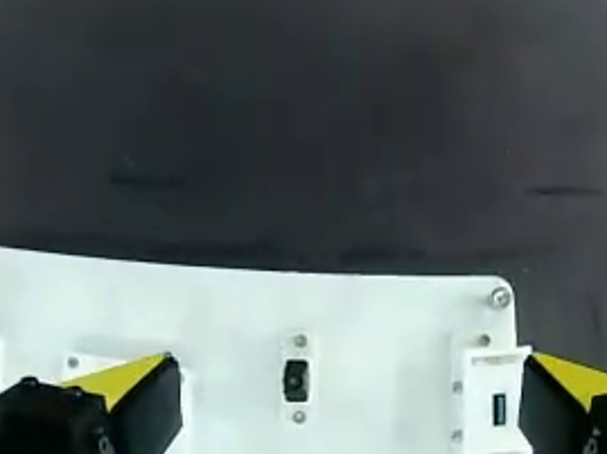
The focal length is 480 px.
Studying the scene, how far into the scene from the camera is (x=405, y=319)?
0.647 feet

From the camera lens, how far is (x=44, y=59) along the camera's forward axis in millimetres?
255

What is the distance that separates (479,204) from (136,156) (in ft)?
0.569

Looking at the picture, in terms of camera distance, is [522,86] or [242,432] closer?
[242,432]

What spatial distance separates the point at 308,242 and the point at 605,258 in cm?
15.3

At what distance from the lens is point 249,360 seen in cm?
19.4

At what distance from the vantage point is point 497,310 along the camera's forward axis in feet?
0.642

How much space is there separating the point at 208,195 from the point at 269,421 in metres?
0.107

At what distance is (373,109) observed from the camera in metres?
0.239

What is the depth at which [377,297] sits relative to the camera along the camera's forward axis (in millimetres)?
201

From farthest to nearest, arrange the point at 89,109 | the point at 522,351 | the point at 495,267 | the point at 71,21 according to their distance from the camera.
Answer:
1. the point at 71,21
2. the point at 89,109
3. the point at 495,267
4. the point at 522,351

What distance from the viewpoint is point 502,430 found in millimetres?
161

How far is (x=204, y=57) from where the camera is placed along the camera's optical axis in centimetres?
25.2

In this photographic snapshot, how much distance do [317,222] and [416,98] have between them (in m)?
0.087

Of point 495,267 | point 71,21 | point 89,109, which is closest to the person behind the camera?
point 495,267

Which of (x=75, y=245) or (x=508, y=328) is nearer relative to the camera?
(x=508, y=328)

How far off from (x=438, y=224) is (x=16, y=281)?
8.22 inches

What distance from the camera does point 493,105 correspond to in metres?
0.240

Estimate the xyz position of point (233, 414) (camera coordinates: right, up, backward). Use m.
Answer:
(-0.031, -0.077, -0.187)

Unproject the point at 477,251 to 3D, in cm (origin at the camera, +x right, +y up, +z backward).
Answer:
(8.1, -1.2, -21.4)

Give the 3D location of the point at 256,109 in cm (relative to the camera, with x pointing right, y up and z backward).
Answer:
(-2.5, 6.0, -24.0)

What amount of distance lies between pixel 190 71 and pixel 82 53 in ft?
0.249

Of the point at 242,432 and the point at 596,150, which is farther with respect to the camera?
the point at 596,150
